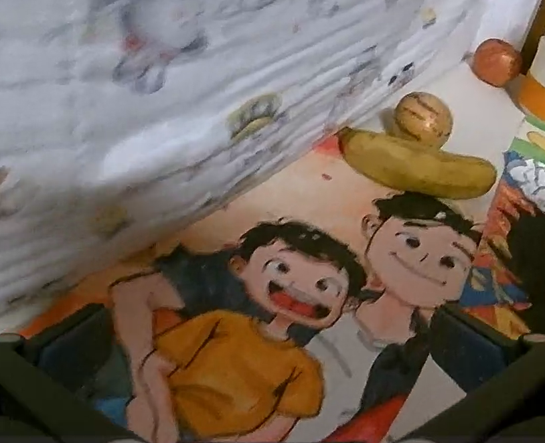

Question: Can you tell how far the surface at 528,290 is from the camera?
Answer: Roughly 30.3 cm from the viewpoint.

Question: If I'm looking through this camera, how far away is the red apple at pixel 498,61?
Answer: Around 55.1 cm.

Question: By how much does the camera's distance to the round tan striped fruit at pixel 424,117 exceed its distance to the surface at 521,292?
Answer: Estimated 7.4 cm.

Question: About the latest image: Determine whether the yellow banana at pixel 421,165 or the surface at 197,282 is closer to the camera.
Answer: Looks like the surface at 197,282.

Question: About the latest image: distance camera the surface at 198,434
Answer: That's 19.0 cm.

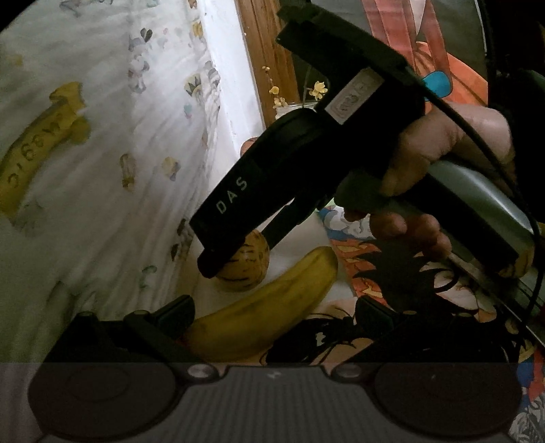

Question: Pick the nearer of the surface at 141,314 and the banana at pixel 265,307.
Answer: Going with the surface at 141,314.

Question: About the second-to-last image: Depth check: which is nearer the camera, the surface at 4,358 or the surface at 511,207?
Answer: The surface at 4,358 is nearer.

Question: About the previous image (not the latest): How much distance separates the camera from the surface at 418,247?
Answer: I'd say 31.3 cm.

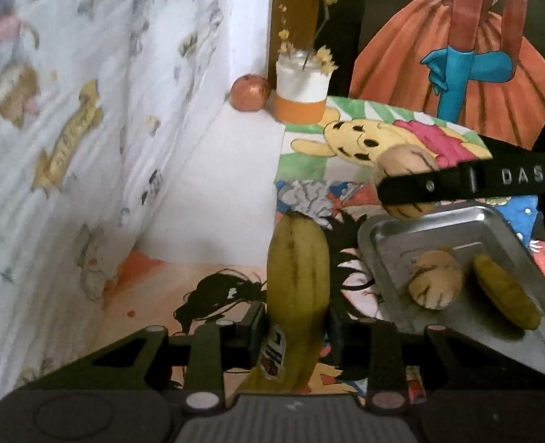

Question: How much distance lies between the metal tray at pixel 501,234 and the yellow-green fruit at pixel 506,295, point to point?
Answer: It comes to 10.8 cm.

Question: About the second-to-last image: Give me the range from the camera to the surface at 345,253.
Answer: 21.7 cm from the camera.

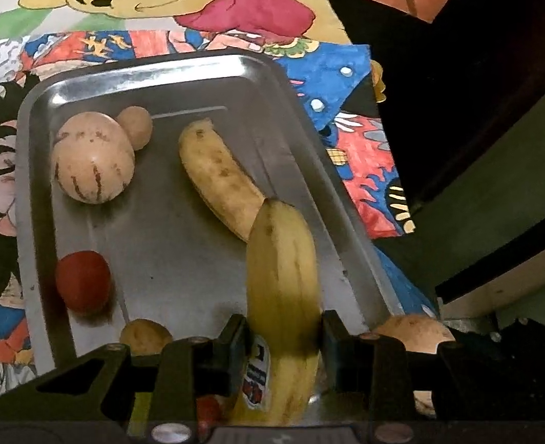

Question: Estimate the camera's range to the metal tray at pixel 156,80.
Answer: The depth is 26.3 cm.

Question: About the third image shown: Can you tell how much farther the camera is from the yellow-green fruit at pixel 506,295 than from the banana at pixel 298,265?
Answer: Around 9.9 cm deeper.

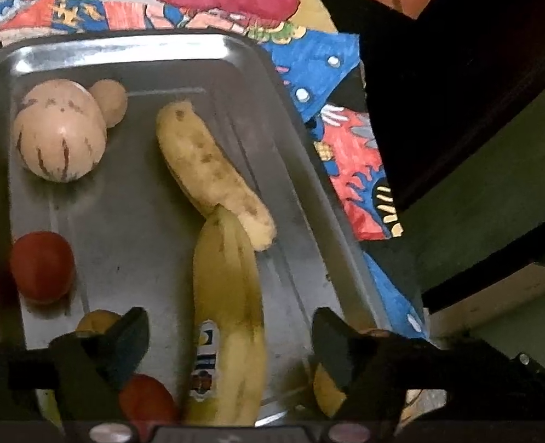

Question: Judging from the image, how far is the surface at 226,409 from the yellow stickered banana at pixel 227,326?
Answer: Estimated: 3.4 cm.

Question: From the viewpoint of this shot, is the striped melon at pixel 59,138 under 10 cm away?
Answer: Nope

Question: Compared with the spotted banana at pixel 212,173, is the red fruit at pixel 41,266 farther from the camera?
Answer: Nope

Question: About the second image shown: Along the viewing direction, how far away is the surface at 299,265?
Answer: About 17.2 cm from the camera.

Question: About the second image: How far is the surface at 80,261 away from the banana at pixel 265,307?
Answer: About 10.7 cm apart.

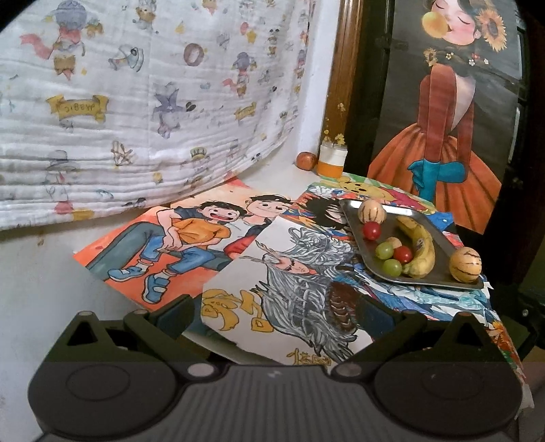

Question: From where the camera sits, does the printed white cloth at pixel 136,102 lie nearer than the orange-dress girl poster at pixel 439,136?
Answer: Yep

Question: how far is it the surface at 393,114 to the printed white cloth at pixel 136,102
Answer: My estimate is 91.8 cm.

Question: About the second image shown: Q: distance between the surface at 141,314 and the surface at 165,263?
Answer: About 6.0 cm.

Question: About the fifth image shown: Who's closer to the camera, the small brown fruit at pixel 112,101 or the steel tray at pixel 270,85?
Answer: It looks like the small brown fruit is nearer.

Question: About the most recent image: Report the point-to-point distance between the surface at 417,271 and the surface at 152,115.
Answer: Estimated: 37.5 cm.

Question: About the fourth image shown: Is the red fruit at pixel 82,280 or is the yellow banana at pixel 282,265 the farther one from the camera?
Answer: The red fruit is more distant.

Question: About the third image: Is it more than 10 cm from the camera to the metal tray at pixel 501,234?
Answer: Yep

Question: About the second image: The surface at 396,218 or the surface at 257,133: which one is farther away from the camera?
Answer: Looks like the surface at 257,133.

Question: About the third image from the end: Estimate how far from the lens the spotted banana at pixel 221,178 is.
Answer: Around 20.5 cm.

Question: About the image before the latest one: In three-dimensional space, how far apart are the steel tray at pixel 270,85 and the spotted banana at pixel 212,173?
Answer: Somewhere around 10.3 cm.

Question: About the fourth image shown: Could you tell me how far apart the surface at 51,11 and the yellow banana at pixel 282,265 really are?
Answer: Close to 34.4 cm.

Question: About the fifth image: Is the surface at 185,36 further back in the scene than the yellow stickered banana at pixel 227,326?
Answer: Yep

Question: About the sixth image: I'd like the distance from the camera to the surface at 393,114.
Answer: About 82.2 cm.

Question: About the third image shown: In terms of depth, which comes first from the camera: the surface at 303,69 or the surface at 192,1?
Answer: The surface at 192,1 sits closer.

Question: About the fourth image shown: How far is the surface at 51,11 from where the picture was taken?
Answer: The camera is 28.2 cm from the surface at 51,11.

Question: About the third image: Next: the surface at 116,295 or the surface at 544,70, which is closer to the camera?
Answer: The closer one is the surface at 116,295.

